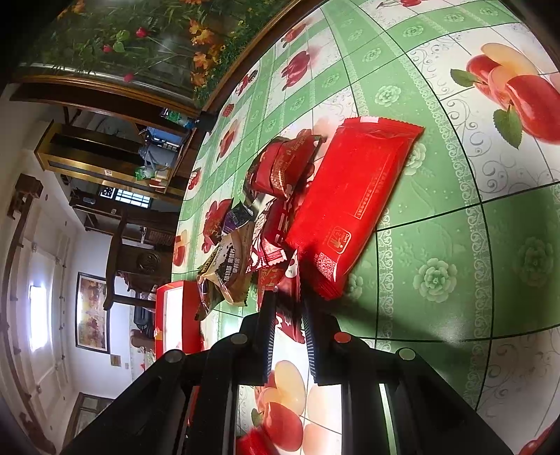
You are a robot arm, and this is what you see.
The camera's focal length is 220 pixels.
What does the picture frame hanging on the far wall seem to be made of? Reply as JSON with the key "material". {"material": "wood"}
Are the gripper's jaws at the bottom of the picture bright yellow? No, they're black.
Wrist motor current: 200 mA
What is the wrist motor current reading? 200 mA
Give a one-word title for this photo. Packets
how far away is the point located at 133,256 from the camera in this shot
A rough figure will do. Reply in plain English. About 30 inches.
